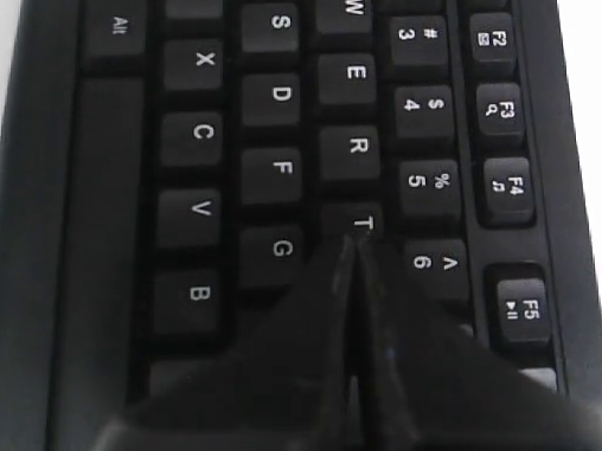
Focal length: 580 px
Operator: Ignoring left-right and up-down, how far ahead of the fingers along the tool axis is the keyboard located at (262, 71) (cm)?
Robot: 4.9 centimetres
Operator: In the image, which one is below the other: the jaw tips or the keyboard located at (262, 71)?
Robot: the jaw tips
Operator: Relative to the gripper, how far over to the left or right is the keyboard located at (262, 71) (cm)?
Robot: 2.3 centimetres to the left
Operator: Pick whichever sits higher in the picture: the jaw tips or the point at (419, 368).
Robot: the jaw tips
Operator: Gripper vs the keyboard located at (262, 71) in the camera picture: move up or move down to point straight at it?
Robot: up
